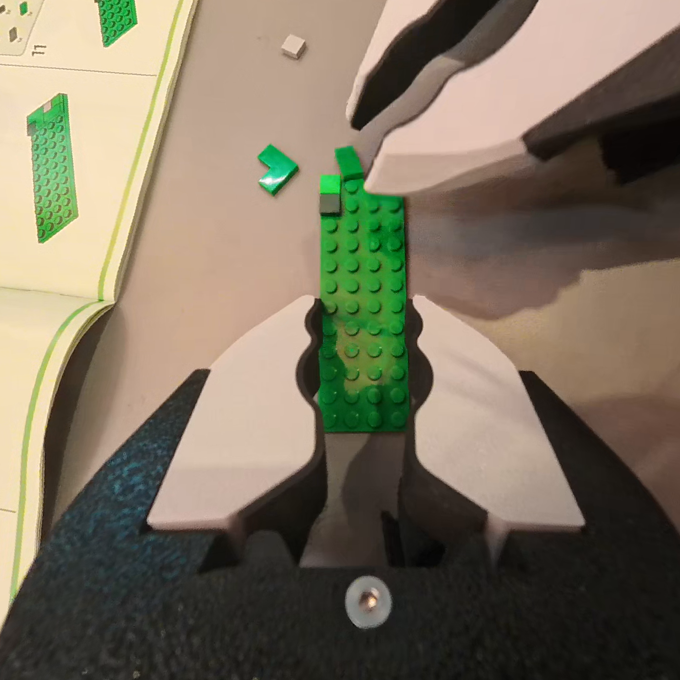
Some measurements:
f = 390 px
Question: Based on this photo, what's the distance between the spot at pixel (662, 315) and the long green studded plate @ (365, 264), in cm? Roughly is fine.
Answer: 11 centimetres

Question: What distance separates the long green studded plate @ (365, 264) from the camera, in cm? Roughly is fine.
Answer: 15 centimetres

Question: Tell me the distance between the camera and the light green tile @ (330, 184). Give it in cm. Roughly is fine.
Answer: 15 centimetres

